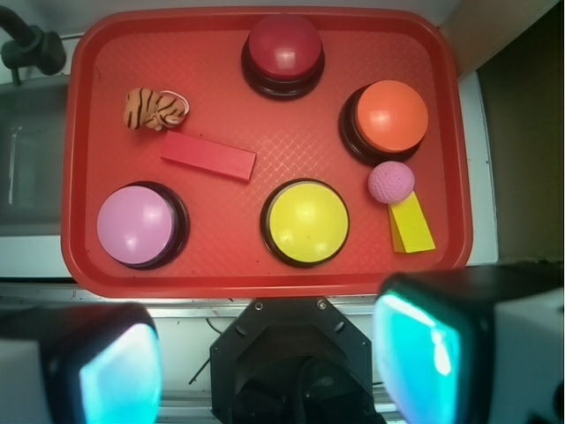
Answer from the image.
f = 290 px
Q: In a photo editor, should I drag the ball left or right to bring it horizontally closer to the button at (137, 225)?
A: left
Q: If a divider were set up midway between the button at (137, 225) and the ball, which compartment would the button at (137, 225) end up in, from the camera's view: left or right?
A: left
